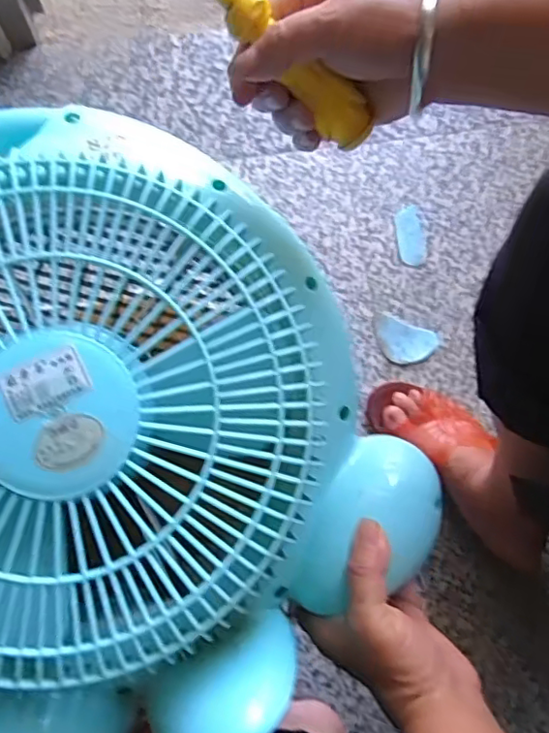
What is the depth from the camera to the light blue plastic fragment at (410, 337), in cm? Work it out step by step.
Edge pixels: (373, 319), (440, 345)
Actual size parallel to the image plane ≈ 8.7 cm
Size in the image = √((440 - 373)² + (345 - 319)²) = 72 px
Focal length ≈ 560 px
Distance from the camera = focal length × actual size / size in the image = 560 × 8.7 / 72 = 67.7 cm
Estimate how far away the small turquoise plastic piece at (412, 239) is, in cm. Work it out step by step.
Edge pixels: (407, 205), (414, 267)
Actual size parallel to the image plane ≈ 7.9 cm
Size in the image = √((414 - 407)² + (267 - 205)²) = 62 px
Distance from the camera = focal length × actual size / size in the image = 560 × 7.9 / 62 = 71.4 cm
